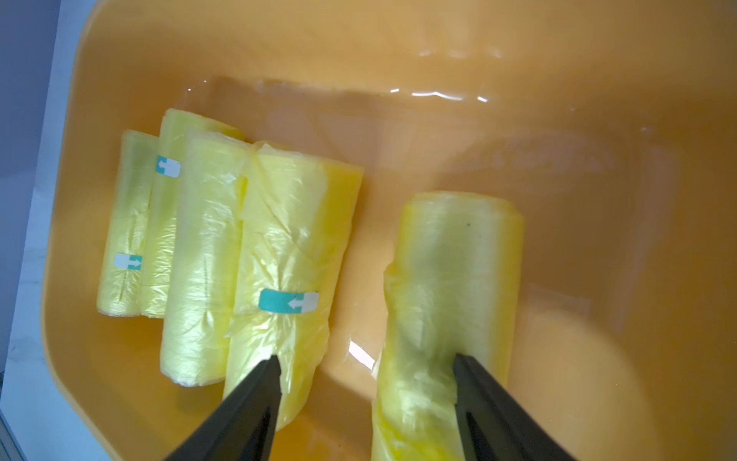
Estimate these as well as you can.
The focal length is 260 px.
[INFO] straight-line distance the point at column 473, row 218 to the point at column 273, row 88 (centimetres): 18
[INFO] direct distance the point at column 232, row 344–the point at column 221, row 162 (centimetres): 9
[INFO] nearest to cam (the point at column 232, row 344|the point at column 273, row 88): point at column 232, row 344
